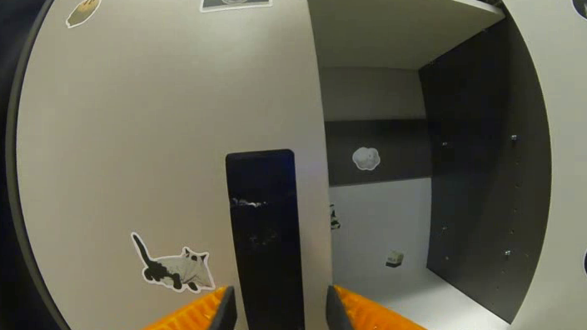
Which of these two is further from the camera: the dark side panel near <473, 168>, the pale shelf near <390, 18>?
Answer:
The dark side panel.
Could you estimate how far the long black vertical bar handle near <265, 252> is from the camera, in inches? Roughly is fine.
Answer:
5 in.
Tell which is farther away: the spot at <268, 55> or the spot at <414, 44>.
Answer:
The spot at <414, 44>.
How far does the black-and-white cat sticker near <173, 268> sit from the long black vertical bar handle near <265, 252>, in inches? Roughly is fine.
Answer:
3 in.
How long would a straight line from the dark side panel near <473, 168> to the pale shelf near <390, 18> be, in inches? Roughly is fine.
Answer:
10 in.
